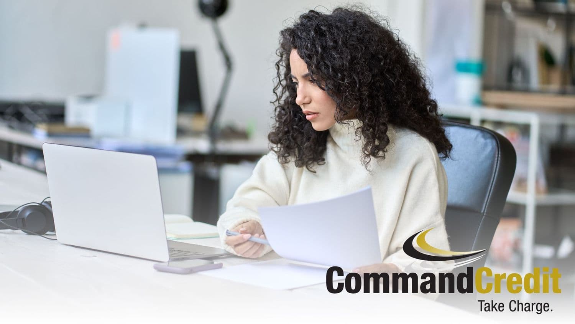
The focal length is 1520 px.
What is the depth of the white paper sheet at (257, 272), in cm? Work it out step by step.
Edges: (216, 269), (324, 282)
Actual size ≈ 20.0 cm
Size in pixels = sqrt((324 - 216)^2 + (282 - 269)^2) = 109 px
Distance from the camera = focal length * actual size / size in pixels = 1520 * 20.0 / 109 = 278.9 cm
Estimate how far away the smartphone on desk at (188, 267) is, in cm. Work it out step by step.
Edges: (156, 270), (222, 263)
Actual size ≈ 12.2 cm
Size in pixels = sqrt((222 - 156)^2 + (270 - 263)^2) = 66 px
Distance from the camera = focal length * actual size / size in pixels = 1520 * 12.2 / 66 = 281.0 cm
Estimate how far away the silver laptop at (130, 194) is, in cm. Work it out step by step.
Edges: (56, 233), (230, 254)
Actual size ≈ 33.0 cm
Size in pixels = sqrt((230 - 56)^2 + (254 - 233)^2) = 175 px
Distance from the camera = focal length * actual size / size in pixels = 1520 * 33.0 / 175 = 286.6 cm
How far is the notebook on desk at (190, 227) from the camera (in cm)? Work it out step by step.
Edges: (165, 226), (216, 227)
Actual size ≈ 10.8 cm
Size in pixels = sqrt((216 - 165)^2 + (227 - 226)^2) = 51 px
Distance from the camera = focal length * actual size / size in pixels = 1520 * 10.8 / 51 = 321.9 cm
